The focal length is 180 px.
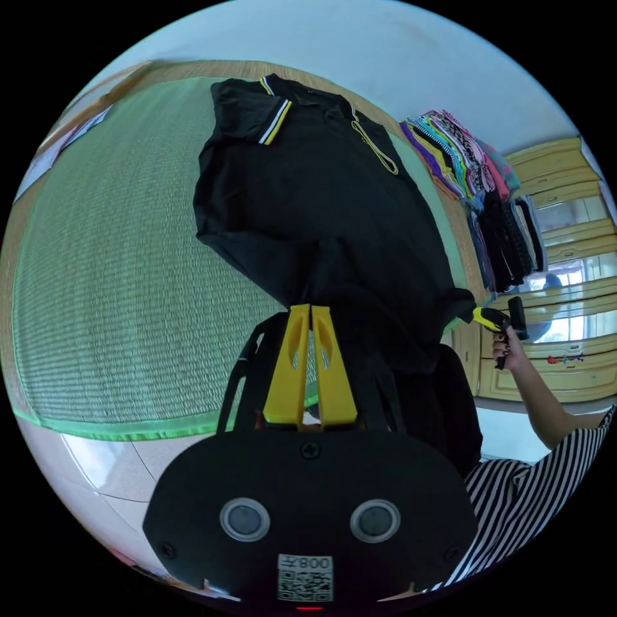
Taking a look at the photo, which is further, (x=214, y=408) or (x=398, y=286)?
(x=398, y=286)

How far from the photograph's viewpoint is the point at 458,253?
0.516 meters

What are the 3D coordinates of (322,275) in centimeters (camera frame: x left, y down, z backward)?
(-1.2, -4.6, -21.4)

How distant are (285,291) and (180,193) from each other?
0.182 metres

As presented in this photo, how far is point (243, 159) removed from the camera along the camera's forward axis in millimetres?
184

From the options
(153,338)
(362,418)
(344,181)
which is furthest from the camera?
(344,181)

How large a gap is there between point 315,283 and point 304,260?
30 mm

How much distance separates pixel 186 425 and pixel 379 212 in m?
0.418

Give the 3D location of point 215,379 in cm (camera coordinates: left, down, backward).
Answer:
(9.5, 6.4, -15.4)

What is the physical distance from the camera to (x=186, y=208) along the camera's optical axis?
157mm

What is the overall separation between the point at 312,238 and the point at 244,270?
3.87 inches

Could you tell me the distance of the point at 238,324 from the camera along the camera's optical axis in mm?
173

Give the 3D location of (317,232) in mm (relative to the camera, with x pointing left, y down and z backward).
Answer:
(-6, -105, -224)

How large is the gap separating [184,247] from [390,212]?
352 mm

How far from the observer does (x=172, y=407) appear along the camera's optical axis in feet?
0.424

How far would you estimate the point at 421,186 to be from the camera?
43.7cm

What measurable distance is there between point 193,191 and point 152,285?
12.4cm

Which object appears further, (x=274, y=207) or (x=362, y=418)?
(x=274, y=207)

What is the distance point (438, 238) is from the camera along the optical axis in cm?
40.4

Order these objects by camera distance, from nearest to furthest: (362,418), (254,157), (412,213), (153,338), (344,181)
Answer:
(362,418) → (153,338) → (254,157) → (344,181) → (412,213)

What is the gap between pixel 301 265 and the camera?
20.1 cm

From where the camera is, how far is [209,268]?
166 millimetres

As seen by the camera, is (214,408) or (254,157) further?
(254,157)
